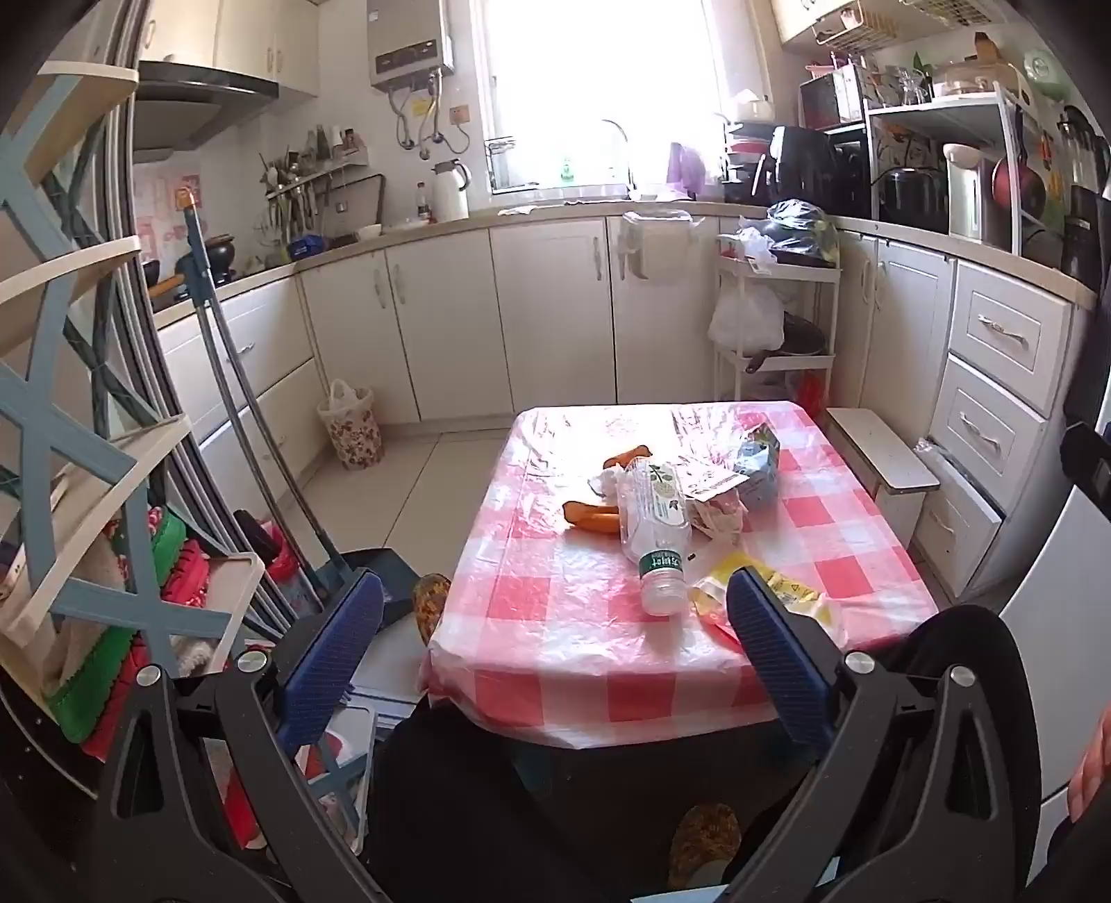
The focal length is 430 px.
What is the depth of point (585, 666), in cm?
31.7
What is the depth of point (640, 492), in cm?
41.5
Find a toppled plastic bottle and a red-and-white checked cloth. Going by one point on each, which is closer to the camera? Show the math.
Toppled plastic bottle: pixel (650, 493), depth ≈ 40.8 cm
Red-and-white checked cloth: pixel (546, 644), depth ≈ 34.0 cm
Depths: 34.0 < 40.8
Answer: red-and-white checked cloth
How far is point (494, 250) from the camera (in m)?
1.272
